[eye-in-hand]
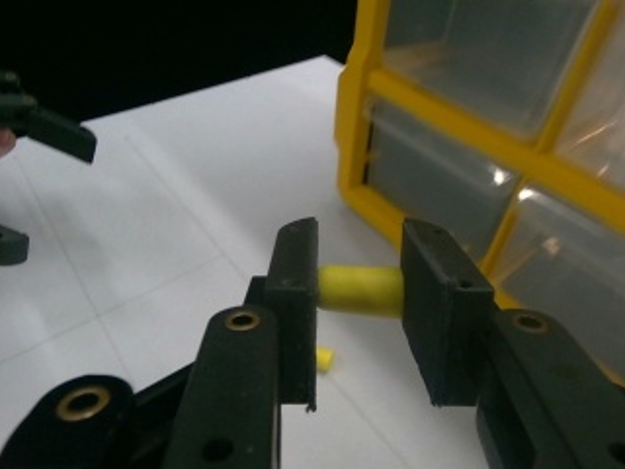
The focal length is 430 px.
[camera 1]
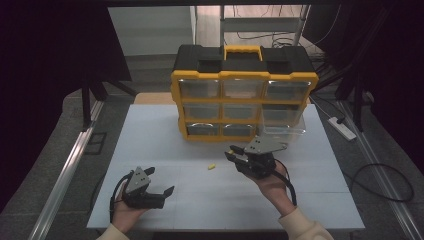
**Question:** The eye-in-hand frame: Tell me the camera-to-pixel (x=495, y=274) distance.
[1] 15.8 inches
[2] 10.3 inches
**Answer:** 2

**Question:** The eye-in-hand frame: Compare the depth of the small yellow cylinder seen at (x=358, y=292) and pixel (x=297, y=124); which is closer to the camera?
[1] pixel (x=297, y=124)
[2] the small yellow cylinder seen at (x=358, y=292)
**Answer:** 2

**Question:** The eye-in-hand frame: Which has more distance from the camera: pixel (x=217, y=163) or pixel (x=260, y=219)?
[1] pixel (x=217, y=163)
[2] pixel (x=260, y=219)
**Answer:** 1

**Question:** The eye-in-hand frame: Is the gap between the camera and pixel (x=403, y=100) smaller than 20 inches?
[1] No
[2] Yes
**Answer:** 2

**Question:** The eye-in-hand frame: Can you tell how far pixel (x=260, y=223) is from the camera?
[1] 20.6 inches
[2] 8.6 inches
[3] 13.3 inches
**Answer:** 3

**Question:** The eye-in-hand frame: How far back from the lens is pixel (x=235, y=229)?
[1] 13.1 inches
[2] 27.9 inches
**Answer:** 1

